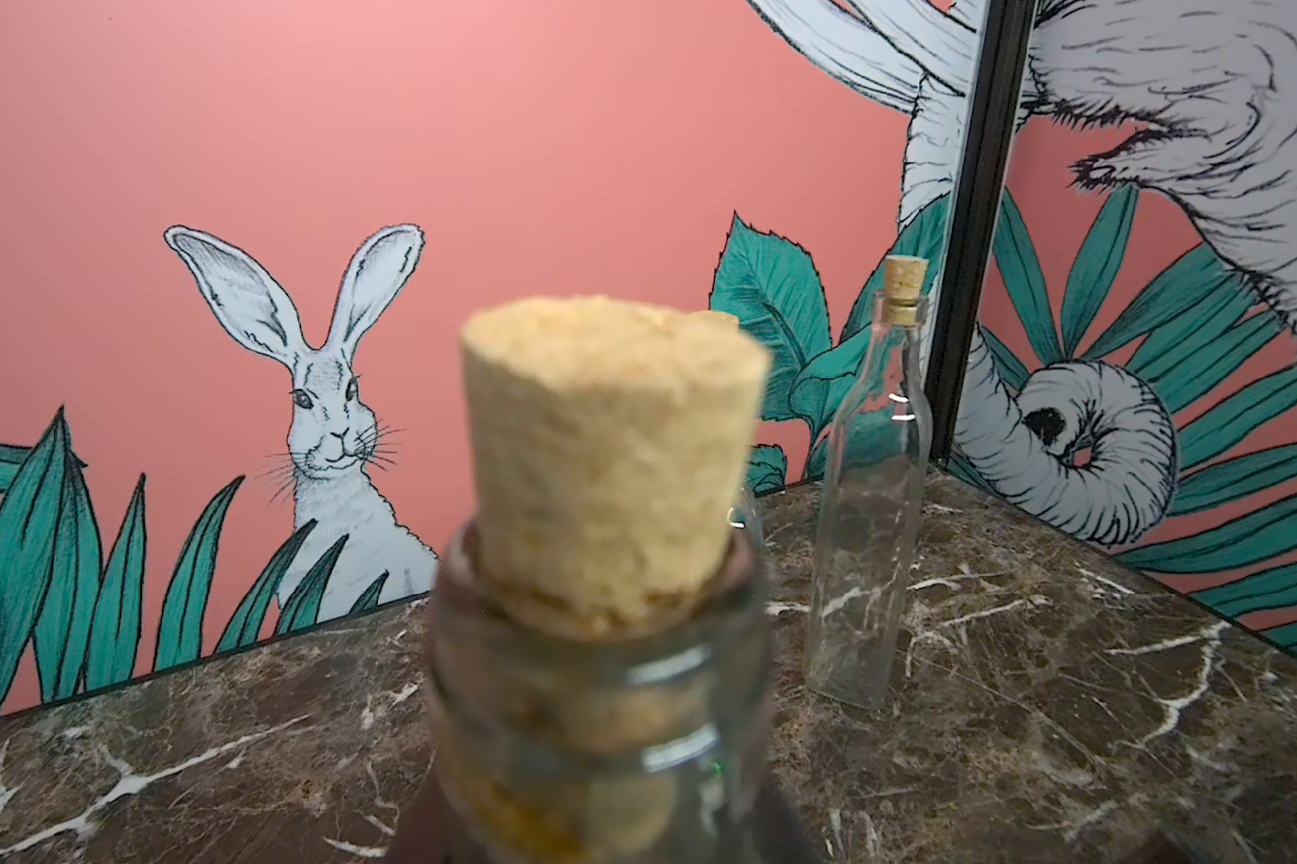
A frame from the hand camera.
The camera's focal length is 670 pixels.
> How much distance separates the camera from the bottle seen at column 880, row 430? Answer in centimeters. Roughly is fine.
39 centimeters.
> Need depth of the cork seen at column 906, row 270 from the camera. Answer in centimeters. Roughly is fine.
37 centimeters.
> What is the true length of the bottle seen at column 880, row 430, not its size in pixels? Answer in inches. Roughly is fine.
11 inches.
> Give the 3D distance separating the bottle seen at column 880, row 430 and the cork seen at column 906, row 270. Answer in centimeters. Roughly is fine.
9 centimeters.
